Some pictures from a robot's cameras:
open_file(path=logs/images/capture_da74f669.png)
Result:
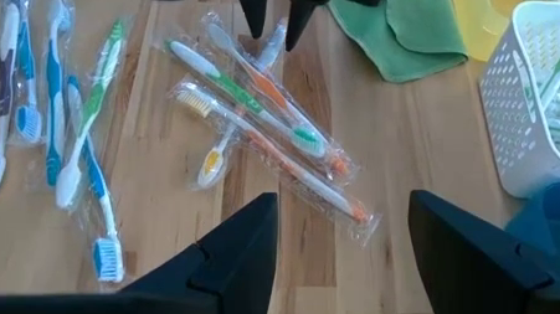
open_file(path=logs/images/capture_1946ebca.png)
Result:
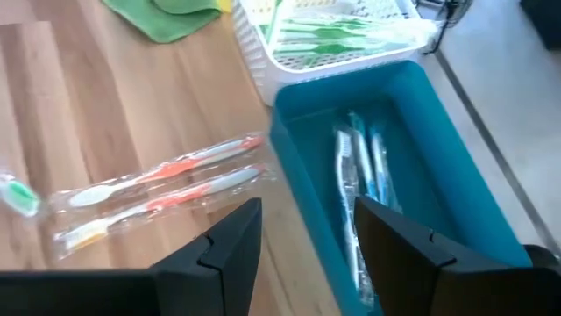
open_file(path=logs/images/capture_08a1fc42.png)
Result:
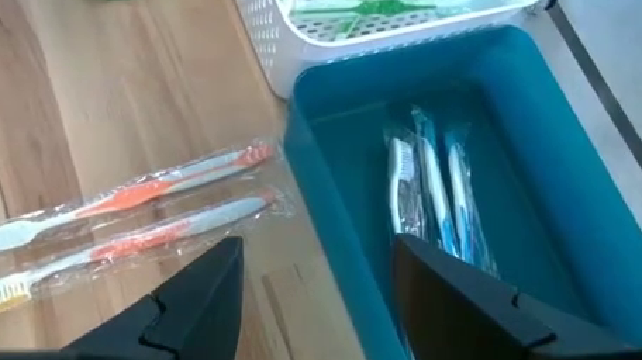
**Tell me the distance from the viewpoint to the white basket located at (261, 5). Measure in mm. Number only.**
285

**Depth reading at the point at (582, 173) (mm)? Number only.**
323

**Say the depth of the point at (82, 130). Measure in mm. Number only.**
280

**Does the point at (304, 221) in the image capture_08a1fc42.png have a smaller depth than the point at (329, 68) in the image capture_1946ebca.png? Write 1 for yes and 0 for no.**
0

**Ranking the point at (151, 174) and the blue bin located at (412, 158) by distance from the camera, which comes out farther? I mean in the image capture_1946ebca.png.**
blue bin located at (412, 158)

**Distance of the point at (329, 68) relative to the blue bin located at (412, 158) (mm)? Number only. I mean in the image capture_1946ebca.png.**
170

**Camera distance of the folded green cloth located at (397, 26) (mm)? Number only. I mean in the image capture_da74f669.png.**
381

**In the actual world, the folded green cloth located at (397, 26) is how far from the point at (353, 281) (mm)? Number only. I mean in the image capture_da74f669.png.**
243

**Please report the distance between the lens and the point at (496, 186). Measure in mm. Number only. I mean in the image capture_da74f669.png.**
326

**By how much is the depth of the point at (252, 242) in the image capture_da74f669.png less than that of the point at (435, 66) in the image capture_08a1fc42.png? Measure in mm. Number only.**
254

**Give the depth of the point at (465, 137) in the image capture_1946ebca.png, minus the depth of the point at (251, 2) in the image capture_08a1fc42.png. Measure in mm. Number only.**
1249

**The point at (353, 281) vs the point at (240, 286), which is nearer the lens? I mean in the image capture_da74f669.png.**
point at (240, 286)

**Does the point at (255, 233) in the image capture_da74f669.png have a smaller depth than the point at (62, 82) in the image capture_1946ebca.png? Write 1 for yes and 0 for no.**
1

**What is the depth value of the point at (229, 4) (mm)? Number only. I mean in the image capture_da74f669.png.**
402

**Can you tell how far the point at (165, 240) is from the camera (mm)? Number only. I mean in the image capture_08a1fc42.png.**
274

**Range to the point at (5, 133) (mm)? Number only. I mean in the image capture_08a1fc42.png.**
265

